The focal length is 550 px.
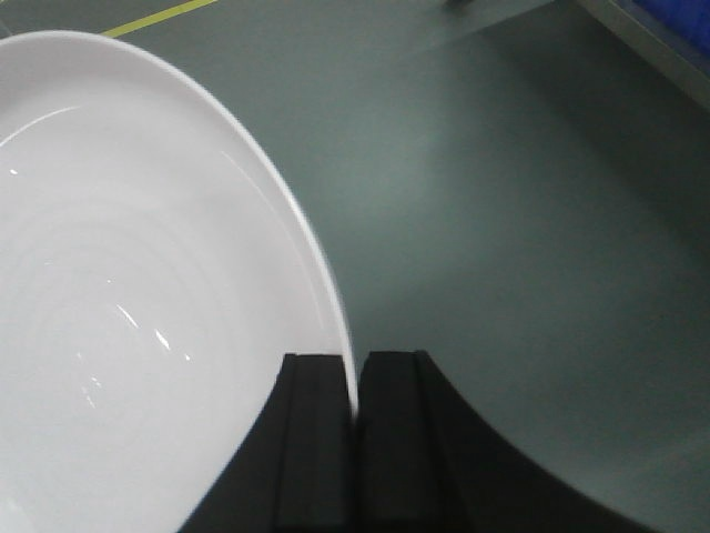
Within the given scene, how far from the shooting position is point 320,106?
1.666 meters

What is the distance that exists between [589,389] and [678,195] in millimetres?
575

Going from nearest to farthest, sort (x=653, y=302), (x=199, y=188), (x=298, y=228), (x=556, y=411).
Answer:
(x=298, y=228), (x=199, y=188), (x=556, y=411), (x=653, y=302)

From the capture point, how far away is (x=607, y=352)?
3.782 ft

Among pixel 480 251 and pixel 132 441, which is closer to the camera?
pixel 132 441

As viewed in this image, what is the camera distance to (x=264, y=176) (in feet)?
0.430

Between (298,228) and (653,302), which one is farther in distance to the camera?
(653,302)

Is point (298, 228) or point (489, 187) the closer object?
point (298, 228)

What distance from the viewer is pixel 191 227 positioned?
0.159 meters

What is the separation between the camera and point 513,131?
1.532 meters

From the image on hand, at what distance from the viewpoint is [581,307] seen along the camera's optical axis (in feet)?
3.993

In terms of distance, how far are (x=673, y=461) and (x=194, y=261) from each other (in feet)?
3.748

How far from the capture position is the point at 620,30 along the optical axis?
1180 millimetres

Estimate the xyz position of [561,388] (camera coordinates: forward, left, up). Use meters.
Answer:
(1.120, -0.418, -0.280)

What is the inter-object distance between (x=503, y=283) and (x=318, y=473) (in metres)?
1.245

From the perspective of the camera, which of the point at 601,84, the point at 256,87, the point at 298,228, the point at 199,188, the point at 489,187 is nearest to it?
the point at 298,228

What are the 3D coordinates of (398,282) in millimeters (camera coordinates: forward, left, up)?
(1301, -103, -78)

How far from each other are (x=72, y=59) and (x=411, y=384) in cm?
12.7

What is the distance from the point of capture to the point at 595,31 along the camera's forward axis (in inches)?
66.86

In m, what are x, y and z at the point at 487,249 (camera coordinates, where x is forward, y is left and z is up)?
(1.328, -0.320, 0.001)

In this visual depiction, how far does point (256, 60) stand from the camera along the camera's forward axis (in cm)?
181.4

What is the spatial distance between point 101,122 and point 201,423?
0.092 m

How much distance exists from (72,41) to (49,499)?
13.2cm
